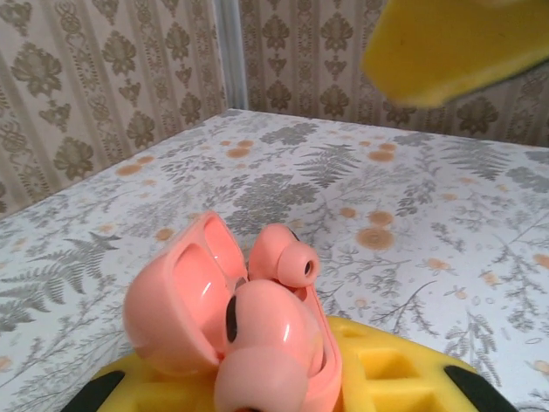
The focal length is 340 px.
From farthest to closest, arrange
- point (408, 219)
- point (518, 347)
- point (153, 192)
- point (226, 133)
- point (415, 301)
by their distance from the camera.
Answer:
point (226, 133) → point (153, 192) → point (408, 219) → point (415, 301) → point (518, 347)

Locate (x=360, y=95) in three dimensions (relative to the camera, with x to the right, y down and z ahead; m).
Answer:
(0.182, -0.233, 0.713)

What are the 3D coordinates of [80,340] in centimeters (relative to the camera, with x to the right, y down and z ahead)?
(-16.1, 11.2, 28.0)

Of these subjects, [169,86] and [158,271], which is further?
[169,86]

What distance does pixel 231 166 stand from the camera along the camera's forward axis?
547 millimetres

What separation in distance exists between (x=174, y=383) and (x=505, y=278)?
343 mm

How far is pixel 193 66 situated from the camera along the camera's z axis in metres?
0.74

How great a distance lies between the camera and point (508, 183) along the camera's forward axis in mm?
451

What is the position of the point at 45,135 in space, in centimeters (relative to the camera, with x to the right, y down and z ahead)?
(-34.5, -10.6, 51.2)

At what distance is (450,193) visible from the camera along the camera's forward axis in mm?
441

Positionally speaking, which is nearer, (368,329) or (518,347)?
(368,329)

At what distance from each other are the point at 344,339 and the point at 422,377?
19 mm

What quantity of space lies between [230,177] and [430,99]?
437 millimetres

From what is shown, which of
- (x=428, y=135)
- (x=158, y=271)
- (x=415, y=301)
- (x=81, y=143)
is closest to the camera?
(x=158, y=271)

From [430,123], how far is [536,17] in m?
0.64

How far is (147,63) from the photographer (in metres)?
0.64

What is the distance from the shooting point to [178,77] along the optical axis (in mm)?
708

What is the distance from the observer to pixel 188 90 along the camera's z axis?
0.74 meters

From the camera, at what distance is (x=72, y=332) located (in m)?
0.29

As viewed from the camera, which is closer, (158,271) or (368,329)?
(158,271)

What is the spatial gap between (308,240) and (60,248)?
28.4 cm

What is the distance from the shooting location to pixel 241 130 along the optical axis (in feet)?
2.25

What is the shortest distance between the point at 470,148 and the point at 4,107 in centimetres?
69.4
